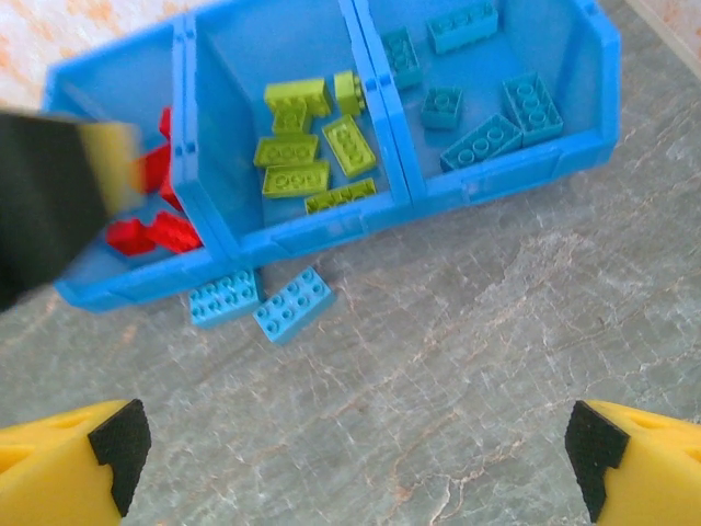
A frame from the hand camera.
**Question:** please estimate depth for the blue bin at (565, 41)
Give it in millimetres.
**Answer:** Close to 317 millimetres.

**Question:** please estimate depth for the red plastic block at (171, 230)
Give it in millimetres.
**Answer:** Close to 413 millimetres.

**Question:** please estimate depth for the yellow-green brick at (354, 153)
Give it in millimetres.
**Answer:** Close to 406 millimetres.

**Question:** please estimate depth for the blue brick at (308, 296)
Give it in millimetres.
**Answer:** Close to 353 millimetres.

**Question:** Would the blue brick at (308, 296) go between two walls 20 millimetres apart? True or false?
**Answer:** false

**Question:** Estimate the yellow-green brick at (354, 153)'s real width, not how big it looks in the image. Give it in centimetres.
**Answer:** Looks like 3 centimetres.

